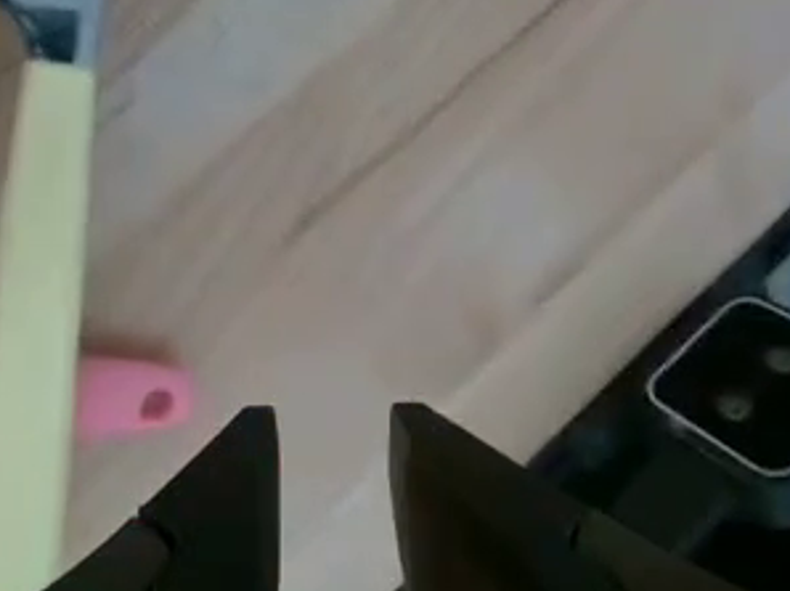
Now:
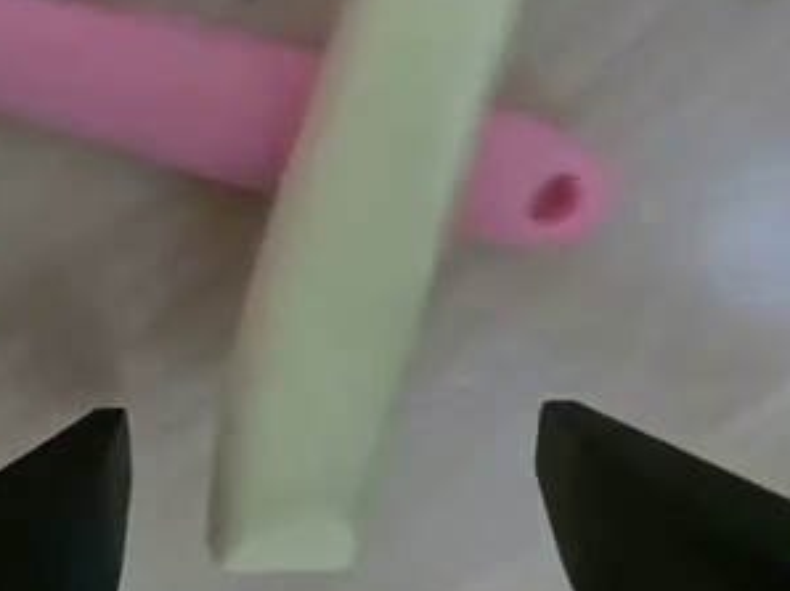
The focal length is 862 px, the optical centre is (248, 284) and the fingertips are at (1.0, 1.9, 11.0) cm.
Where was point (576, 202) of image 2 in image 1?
[170, 404]
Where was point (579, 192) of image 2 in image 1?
[171, 397]
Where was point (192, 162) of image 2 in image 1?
out of view
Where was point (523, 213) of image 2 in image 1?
[136, 417]
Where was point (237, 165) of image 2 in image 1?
out of view
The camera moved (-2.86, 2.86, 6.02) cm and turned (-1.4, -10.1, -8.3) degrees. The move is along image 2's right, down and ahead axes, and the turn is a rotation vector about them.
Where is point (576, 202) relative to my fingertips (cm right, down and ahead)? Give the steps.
In image 1: (170, 404)
Lens distortion: small
With the camera's turn undone = (170, 404) rotated by (1.4, 10.1, 8.3) degrees = (307, 381)
Shift in x = 307 - 576 = -269 px
Pixels from centre = 307 - 248 = 59 px
Depth = (focal length * move right - pixels from centre * move ahead) / shift = (862 * (-2.86) - 59 * 6.02) / (-269) = (-2465.32 - 355.18) / (-269) = -2820.5 / (-269) = 10.5 cm
Right of the camera = (x - centre x) * depth / focal length = (576 - 248) * 10.5 / 862 = 4.0 cm
Down from the camera = (y - centre y) * depth / focal length = (202 - 284) * 10.5 / 862 = -1.0 cm
Offset = (right, down, depth) - fingertips = (4.0, -1.0, 10.5) - (1.0, 1.9, 11.0) = (3.0, -2.9, -0.5) cm
Between the fingers? no
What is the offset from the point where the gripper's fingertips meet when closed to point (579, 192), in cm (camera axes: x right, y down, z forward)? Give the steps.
In image 1: (171, 397)
Lens distortion: small
With the camera's turn undone = (171, 397) rotated by (1.4, 10.1, 8.3) degrees = (309, 374)
Shift in x = 309 - 579 = -270 px
Pixels from centre = 309 - 248 = 61 px
Depth = (focal length * move right - pixels from centre * move ahead) / shift = (862 * (-2.86) - 61 * 6.02) / (-270) = (-2465.32 - 367.22) / (-270) = -2832.54 / (-270) = 10.5 cm
Right of the camera = (x - centre x) * depth / focal length = (579 - 248) * 10.5 / 862 = 4.0 cm
Down from the camera = (y - centre y) * depth / focal length = (192 - 284) * 10.5 / 862 = -1.1 cm
Offset = (right, down, depth) - fingertips = (4.0, -1.1, 10.5) - (1.0, 1.9, 11.0) = (3.0, -3.0, -0.5) cm
Between the fingers? no
